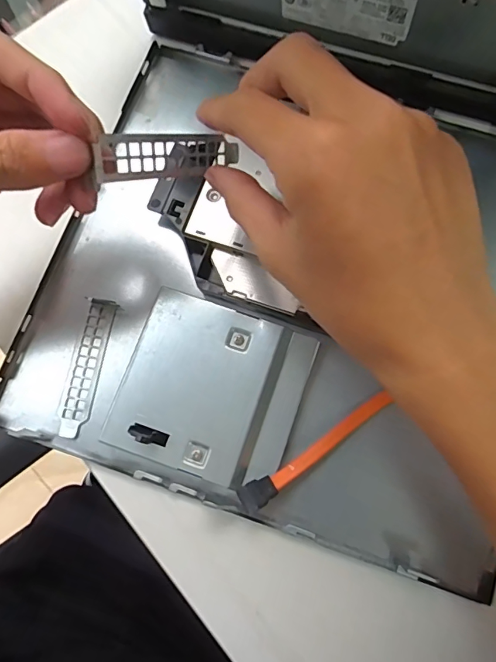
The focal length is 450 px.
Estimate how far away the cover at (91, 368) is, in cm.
26.4
